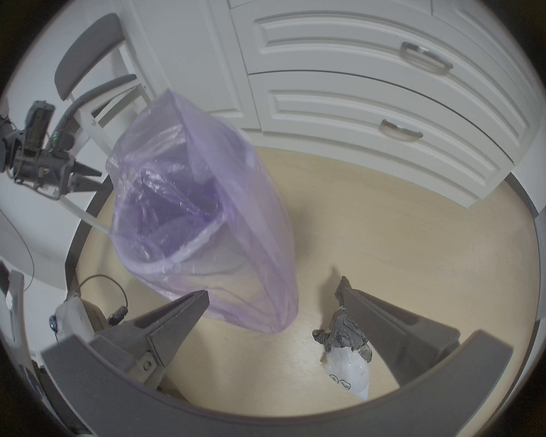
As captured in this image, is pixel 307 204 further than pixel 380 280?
Yes

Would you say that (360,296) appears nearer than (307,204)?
Yes

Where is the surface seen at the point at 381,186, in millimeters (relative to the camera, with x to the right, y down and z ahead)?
(323, -95, 372)

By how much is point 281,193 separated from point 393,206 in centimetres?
32.5

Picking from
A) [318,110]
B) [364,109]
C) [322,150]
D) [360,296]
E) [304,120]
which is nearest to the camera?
[360,296]

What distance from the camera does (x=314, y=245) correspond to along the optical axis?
0.338 metres

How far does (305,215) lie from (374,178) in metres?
0.252

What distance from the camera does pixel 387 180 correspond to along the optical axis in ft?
1.235

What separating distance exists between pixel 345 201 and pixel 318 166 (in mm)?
144

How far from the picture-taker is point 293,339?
25.0 centimetres

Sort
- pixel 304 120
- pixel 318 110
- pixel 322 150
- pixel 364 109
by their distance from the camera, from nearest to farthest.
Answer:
pixel 364 109, pixel 318 110, pixel 304 120, pixel 322 150

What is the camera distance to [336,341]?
15.4 centimetres

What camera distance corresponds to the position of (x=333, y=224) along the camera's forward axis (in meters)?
0.352

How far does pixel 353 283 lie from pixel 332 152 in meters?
0.375

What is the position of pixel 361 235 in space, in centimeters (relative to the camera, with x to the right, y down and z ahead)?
(21.5, 4.2, 32.6)

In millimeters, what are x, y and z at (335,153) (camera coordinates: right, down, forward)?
(197, -204, 417)

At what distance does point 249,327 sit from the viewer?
0.273 meters

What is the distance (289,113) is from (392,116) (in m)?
0.264

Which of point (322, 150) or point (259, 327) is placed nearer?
point (259, 327)

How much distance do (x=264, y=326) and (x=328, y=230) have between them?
0.863 feet

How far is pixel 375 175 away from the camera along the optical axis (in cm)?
39.1

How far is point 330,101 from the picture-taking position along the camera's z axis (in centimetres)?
28.0

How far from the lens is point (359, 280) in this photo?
28.2 cm
